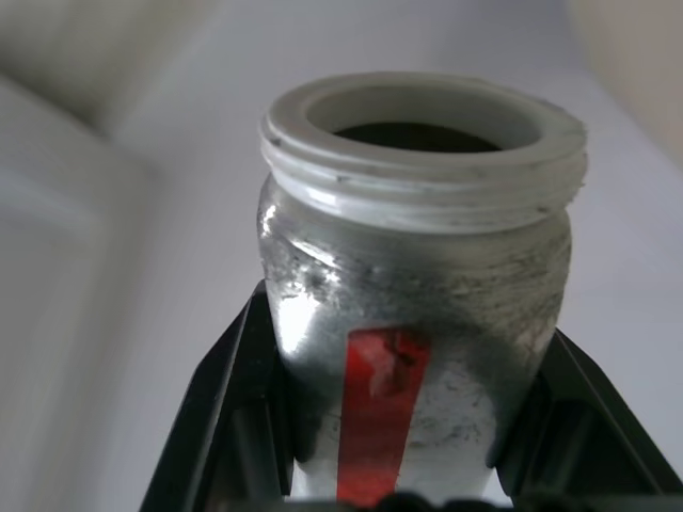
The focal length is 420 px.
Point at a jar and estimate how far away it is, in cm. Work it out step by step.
Position in the image: (376, 411)
Edges: (266, 284), (561, 295)
Size in the image = sqrt((561 - 266)^2 + (295 - 284)^2) = 295 px
Real size ≈ 4.3 cm
Distance from the camera = focal length * real size / size in the image = 420 * 4.3 / 295 = 6.1 cm
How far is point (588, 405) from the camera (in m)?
0.062
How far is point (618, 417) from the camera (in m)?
0.062
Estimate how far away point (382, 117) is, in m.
0.067
